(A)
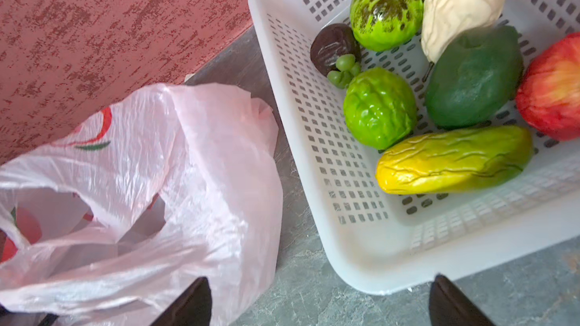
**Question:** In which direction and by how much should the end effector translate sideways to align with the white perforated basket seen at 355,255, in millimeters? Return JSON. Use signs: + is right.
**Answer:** {"right_mm": 29}

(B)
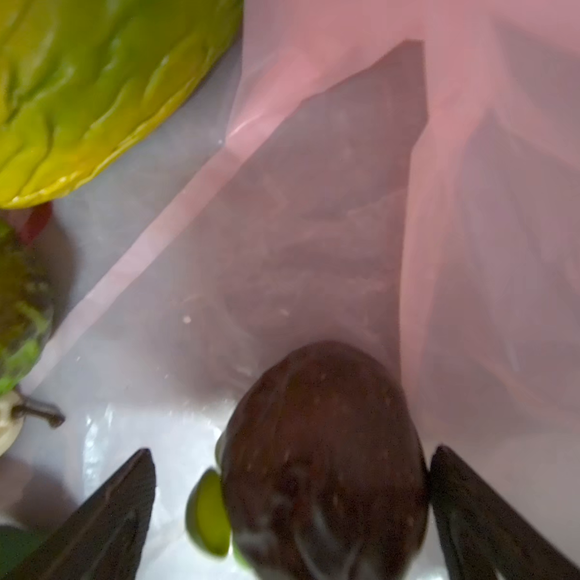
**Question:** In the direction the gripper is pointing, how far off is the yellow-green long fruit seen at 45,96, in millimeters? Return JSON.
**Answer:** {"estimate_mm": 28}

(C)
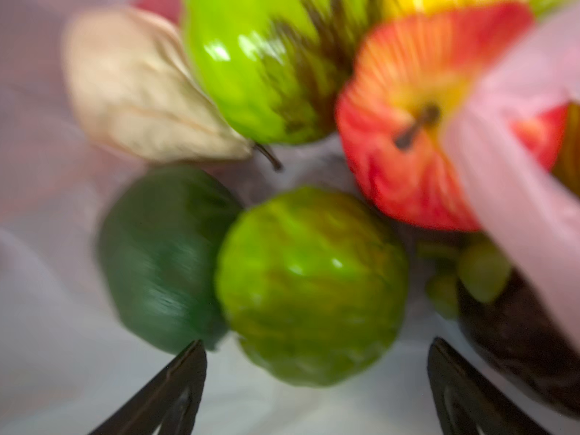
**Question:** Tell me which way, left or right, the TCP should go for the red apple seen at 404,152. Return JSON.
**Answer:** {"estimate": "right"}

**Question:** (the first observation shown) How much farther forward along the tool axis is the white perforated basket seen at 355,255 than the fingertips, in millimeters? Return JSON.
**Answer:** {"estimate_mm": 71}

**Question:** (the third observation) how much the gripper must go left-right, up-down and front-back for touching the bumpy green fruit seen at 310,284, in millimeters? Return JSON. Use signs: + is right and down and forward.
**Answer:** {"right_mm": 0, "down_mm": -38, "forward_mm": -6}

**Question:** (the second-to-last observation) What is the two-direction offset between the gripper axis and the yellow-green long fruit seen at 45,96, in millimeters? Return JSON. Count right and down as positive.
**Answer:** {"right_mm": -57, "down_mm": -90}

